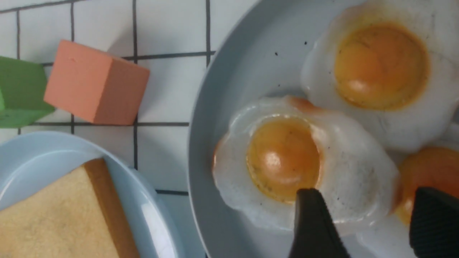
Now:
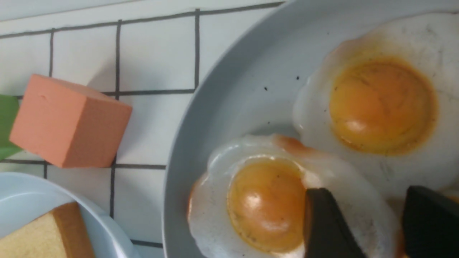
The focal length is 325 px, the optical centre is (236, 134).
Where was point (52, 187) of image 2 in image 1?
[82, 144]
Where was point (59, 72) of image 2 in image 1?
[80, 39]
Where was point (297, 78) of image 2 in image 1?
[305, 43]
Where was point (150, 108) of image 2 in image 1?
[166, 70]
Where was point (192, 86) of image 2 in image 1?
[204, 49]
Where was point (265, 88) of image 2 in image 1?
[276, 53]
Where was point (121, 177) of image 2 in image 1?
[143, 134]
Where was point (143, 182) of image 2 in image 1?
[163, 140]
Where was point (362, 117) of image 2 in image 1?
[362, 76]
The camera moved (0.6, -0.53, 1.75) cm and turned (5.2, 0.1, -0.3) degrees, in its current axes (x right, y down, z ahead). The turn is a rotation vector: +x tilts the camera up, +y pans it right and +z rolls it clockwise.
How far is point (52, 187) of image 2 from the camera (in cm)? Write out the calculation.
In image 1: (82, 144)
Lens distortion: small
Without the rotation = (82, 144) rotated by (-5.2, -0.1, 0.3) degrees = (80, 173)
Disparity in x = 80 − 52 = 28 px
Pixels from centre = 80 − 236 = -156 px
Depth = (focal length × move right − pixels from centre × move ahead) / disparity = (325 × 0.6 − (-156) × 1.75) / 28 = (195 − (-273)) / 28 = 468 / 28 = 16.7 cm
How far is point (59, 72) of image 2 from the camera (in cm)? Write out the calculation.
In image 1: (80, 39)
Lens distortion: small
Without the rotation = (80, 39) rotated by (-5.2, -0.1, 0.3) degrees = (83, 69)
Disparity in x = 83 − 59 = 24 px
Pixels from centre = 83 − 236 = -153 px
Depth = (focal length × move right − pixels from centre × move ahead) / disparity = (325 × 0.6 − (-153) × 1.75) / 24 = (195 − (-267.75)) / 24 = 462.75 / 24 = 19.3 cm
